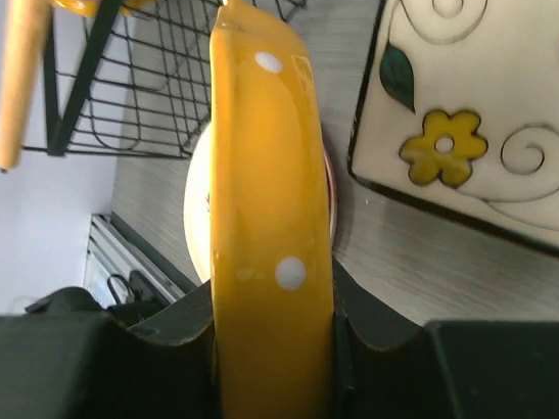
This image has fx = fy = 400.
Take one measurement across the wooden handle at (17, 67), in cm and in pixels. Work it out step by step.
Physical size ≈ 2.2 cm
Edge pixels: (2, 66), (35, 70)
Size in the image = √((35 - 2)² + (70 - 66)²) = 33 px
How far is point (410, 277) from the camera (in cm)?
28.1
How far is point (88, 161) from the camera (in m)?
0.709
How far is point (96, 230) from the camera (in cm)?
73.1
